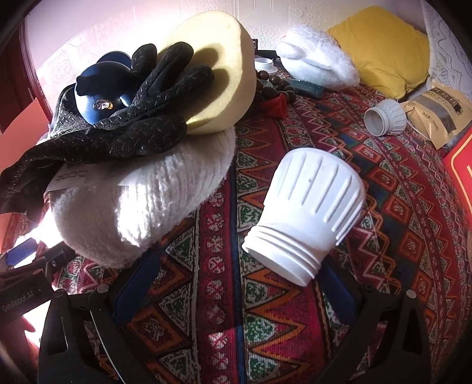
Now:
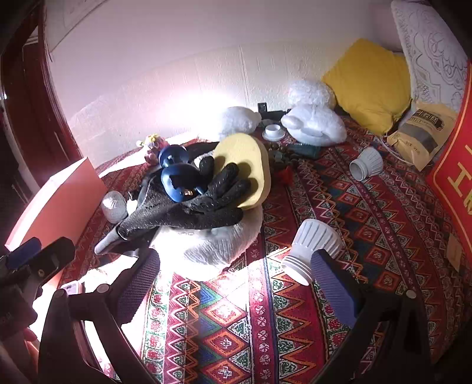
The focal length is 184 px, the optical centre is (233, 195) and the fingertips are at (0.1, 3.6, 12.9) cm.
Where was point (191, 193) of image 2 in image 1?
[110, 105]
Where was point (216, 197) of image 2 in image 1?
[142, 101]
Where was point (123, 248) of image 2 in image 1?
[23, 206]
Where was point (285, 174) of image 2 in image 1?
[276, 103]
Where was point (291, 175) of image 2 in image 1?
[285, 107]
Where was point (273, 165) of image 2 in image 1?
[260, 90]
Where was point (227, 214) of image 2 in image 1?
[149, 129]
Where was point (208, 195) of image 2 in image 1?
[134, 105]
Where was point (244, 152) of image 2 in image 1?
[211, 33]
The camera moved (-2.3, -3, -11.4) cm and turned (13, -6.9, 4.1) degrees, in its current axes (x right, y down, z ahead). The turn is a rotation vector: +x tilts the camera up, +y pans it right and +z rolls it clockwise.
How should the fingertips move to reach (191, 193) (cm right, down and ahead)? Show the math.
Same point in image 1: (110, 105)
Lens distortion: too large to triangulate
Depth ~ 23.0 cm
Right of the camera ~ -5.5 cm
Down from the camera ~ -0.3 cm
From the fingertips = (right, down, depth) - fingertips = (-5.5, -0.3, 23.0) - (0.1, 3.6, 12.9) = (-5.6, -3.9, 10.1) cm
Is that point where the fingertips would close? no
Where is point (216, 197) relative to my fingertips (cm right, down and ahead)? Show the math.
Same point in image 1: (142, 101)
Lens distortion: too large to triangulate
Depth ~ 21.6 cm
Right of the camera = (x - centre x) * depth / focal length = (216 - 233) * 21.6 / 184 = -2.0 cm
Down from the camera = (y - centre y) * depth / focal length = (197 - 195) * 21.6 / 184 = 0.2 cm
From the fingertips = (right, down, depth) - fingertips = (-2.0, 0.2, 21.6) - (0.1, 3.6, 12.9) = (-2.1, -3.4, 8.7) cm
Is that point where the fingertips would close? no
